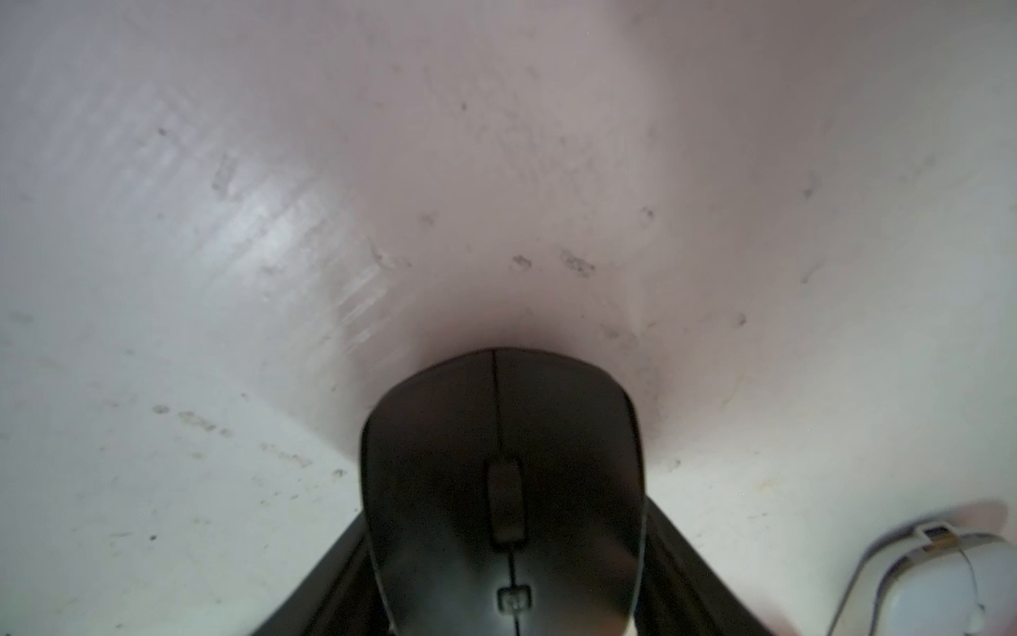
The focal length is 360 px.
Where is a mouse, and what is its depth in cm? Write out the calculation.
Pixel: (549, 559)
Edge pixels: (361, 492), (644, 492)
Span in pixels = 644 - 361 = 283 px
Real span ≈ 5.9 cm
Depth = focal length * real span / span in pixels = 360 * 5.9 / 283 = 7.5 cm
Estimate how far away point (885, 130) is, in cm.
6.7
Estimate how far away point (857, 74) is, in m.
0.062
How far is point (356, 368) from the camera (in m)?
0.078
